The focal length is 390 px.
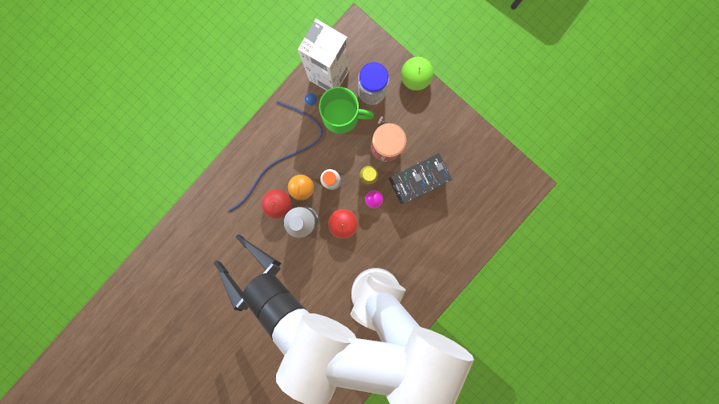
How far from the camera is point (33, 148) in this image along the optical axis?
181.2 centimetres

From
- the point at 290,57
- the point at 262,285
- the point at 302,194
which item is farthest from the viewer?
the point at 290,57

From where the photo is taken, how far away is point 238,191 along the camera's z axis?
0.964 meters

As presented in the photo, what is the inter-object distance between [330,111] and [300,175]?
17.6 centimetres

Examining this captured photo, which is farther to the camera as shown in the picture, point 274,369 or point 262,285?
point 274,369

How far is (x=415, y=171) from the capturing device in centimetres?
89.6

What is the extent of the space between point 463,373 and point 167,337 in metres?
0.757

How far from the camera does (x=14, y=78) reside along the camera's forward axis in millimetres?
1812

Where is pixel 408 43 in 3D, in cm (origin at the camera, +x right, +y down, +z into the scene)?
(22.9, -73.5, 183.0)

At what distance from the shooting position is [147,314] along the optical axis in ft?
3.154

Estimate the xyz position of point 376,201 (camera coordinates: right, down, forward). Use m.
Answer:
(0.040, -0.001, 0.926)

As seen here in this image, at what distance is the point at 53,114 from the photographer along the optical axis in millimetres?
1813

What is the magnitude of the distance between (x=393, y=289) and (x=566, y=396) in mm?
1525

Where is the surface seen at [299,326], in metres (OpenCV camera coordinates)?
(-0.088, 0.184, 0.582)

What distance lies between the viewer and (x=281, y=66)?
182.4 cm

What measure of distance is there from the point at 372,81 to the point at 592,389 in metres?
1.832

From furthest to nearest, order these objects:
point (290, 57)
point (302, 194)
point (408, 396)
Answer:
point (290, 57)
point (302, 194)
point (408, 396)

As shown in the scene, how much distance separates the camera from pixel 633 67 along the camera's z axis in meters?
1.840

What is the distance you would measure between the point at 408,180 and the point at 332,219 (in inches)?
7.70

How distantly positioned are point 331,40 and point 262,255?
43.2cm

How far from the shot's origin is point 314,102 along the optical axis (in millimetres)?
944

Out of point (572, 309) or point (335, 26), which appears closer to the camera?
point (335, 26)
